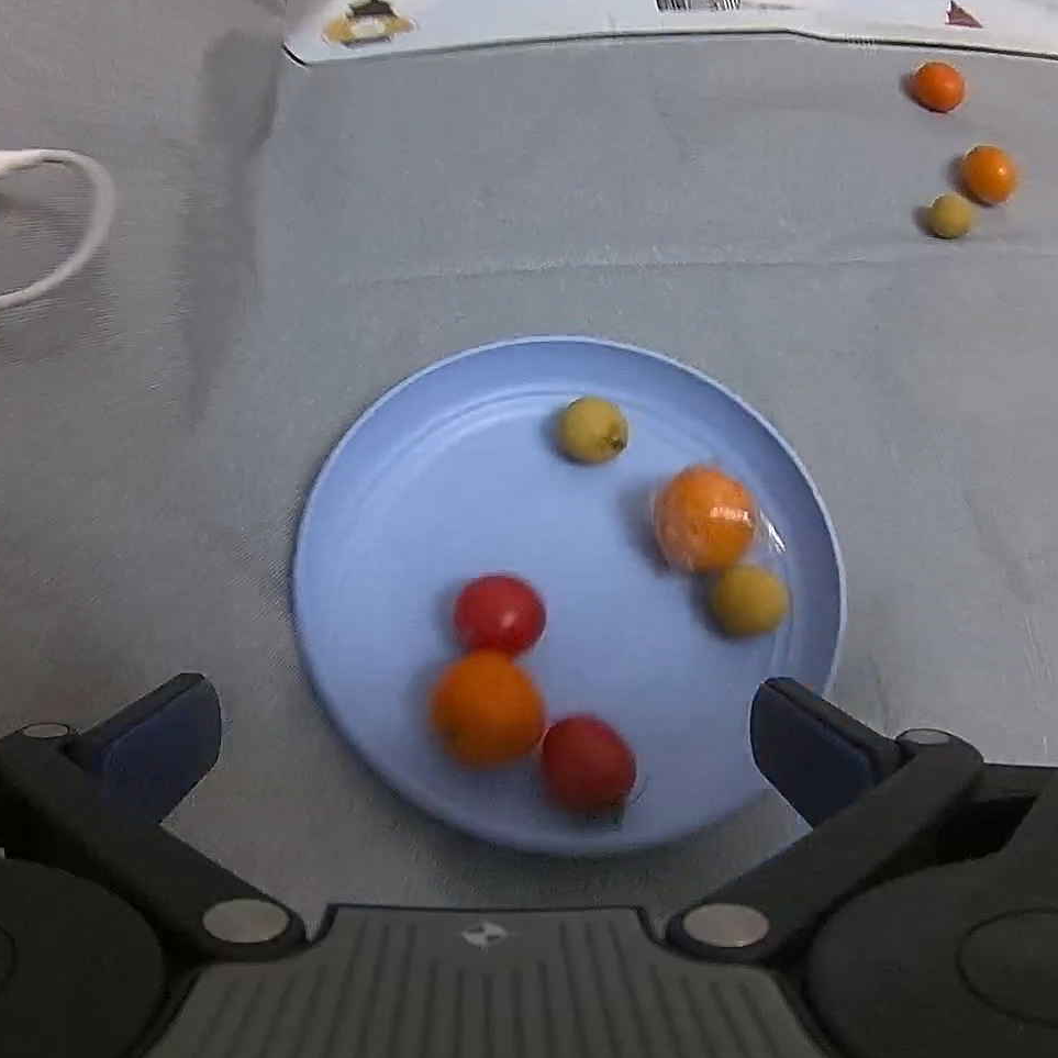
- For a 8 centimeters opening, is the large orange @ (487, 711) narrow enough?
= Yes
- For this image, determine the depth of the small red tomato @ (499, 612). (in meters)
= 0.273
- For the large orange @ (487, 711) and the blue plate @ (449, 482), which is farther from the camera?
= blue plate
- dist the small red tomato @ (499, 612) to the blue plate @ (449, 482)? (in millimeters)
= 64
